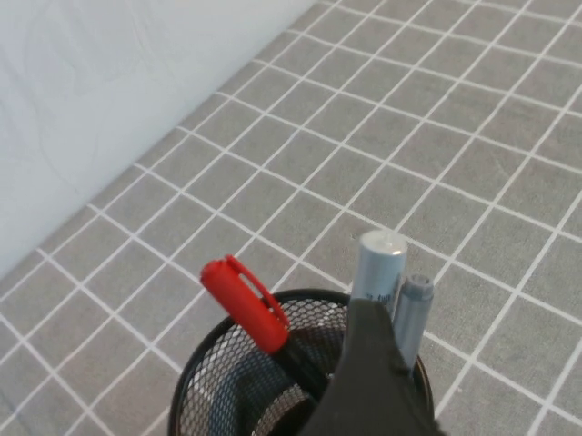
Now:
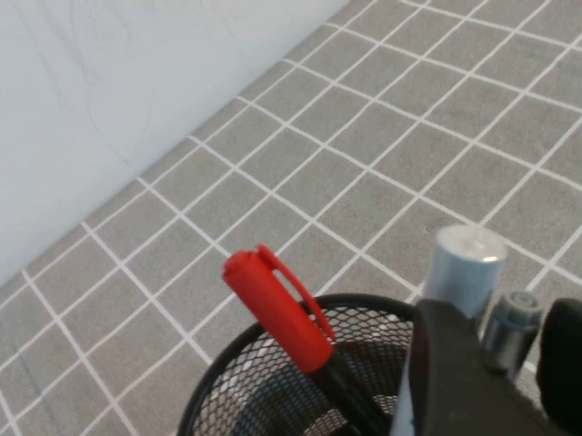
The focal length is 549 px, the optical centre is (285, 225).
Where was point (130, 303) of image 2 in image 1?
[93, 320]
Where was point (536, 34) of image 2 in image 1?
[431, 70]
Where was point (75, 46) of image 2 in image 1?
[29, 89]
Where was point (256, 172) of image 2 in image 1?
[201, 194]
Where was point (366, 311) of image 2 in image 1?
[312, 301]
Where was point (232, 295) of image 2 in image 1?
[190, 304]
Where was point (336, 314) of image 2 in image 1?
[289, 306]
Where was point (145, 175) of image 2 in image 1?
[96, 202]
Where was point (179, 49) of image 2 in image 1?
[124, 87]
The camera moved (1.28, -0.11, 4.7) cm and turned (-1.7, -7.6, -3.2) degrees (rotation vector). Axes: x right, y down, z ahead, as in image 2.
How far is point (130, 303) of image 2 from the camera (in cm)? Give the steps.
In image 1: (93, 320)
Lens distortion: small
Without the rotation = (93, 320) rotated by (1.7, 7.6, 3.2) degrees = (168, 292)
Parallax in x = 168 − 130 = 38 px
Pixels from centre = 168 − 285 = -117 px
Depth = (focal length × move right − pixels from centre × move ahead) ÷ parallax = (549 × 1.28 − (-117) × 4.7) ÷ 38 = (702.72 − (-549.9)) ÷ 38 = 1252.62 ÷ 38 = 33.0 cm
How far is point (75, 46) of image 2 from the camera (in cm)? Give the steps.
In image 1: (29, 89)
Lens distortion: small
Without the rotation = (29, 89) rotated by (1.7, 7.6, 3.2) degrees = (119, 67)
Parallax in x = 119 − 75 = 44 px
Pixels from centre = 119 − 285 = -166 px
Depth = (focal length × move right − pixels from centre × move ahead) ÷ parallax = (549 × 1.28 − (-166) × 4.7) ÷ 44 = (702.72 − (-780.2)) ÷ 44 = 1482.92 ÷ 44 = 33.7 cm
